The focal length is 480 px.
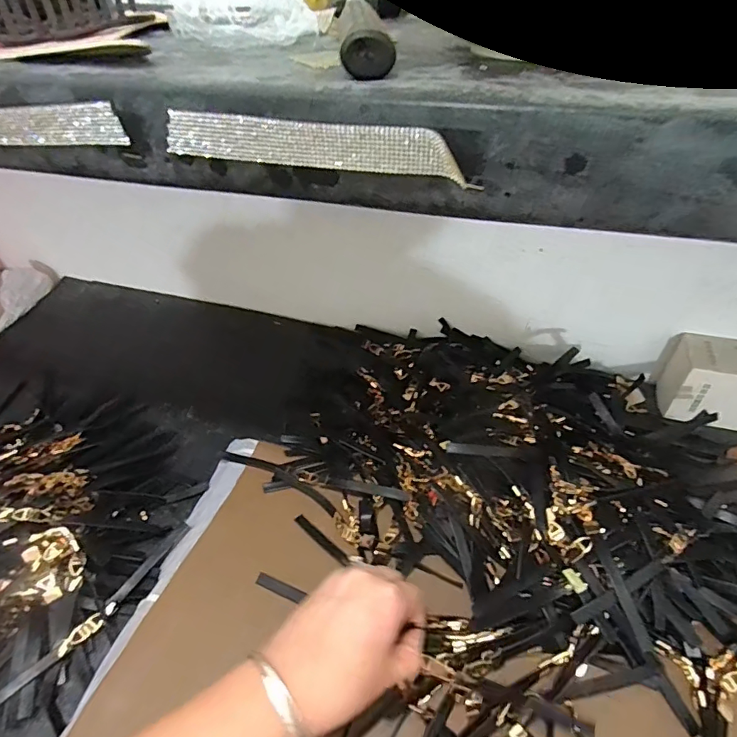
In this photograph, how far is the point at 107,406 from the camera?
22.88 inches

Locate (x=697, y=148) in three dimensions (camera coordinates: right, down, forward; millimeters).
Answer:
(126, -84, 183)

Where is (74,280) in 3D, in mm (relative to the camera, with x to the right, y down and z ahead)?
(-493, -147, 802)

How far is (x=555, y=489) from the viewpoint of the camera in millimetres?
416

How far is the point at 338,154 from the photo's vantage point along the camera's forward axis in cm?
22.1

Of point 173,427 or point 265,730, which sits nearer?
point 265,730

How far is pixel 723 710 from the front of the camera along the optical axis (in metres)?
0.341

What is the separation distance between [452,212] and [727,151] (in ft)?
0.352

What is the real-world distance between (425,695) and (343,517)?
15.6 centimetres

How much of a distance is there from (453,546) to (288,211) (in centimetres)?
42.1

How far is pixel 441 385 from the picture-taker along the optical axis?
0.553 meters

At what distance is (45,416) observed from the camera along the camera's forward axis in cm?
57.7

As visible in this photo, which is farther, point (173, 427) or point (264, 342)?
point (264, 342)

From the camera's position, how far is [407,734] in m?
0.337

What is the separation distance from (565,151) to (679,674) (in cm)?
38.7

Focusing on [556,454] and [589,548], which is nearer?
[589,548]

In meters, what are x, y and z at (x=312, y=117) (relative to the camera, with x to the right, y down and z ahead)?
(-0.025, -0.112, 0.213)

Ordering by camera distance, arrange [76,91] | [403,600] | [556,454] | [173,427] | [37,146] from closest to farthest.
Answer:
[76,91], [37,146], [403,600], [556,454], [173,427]

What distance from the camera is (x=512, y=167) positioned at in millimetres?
207

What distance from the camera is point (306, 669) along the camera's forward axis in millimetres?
269

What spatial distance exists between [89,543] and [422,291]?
18.07 inches

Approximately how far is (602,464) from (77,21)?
544 millimetres

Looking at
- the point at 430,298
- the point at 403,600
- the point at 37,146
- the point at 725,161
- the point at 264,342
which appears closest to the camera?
the point at 725,161
